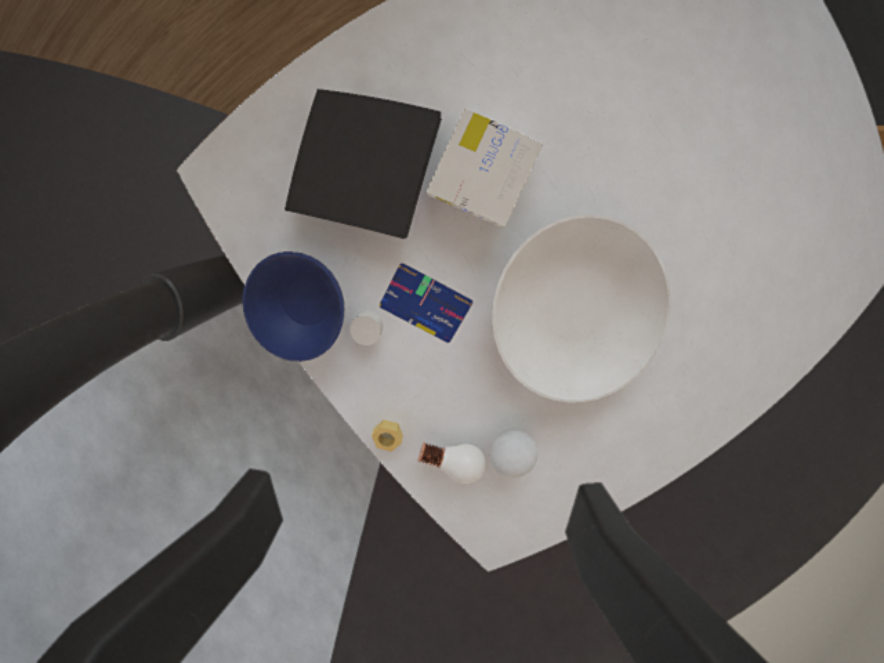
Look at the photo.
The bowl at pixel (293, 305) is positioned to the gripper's left.
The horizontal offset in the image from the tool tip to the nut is 0.066 metres to the left.
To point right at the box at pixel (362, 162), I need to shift 0.070 metres to the left and 0.144 metres up.
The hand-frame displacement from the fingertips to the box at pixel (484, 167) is 0.039 metres to the right, 0.134 metres up and 0.241 metres forward.
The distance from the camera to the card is 0.380 metres.
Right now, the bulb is 0.309 metres from the gripper tips.
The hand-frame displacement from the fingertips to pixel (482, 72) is 0.043 metres to the right, 0.246 metres up and 0.285 metres forward.
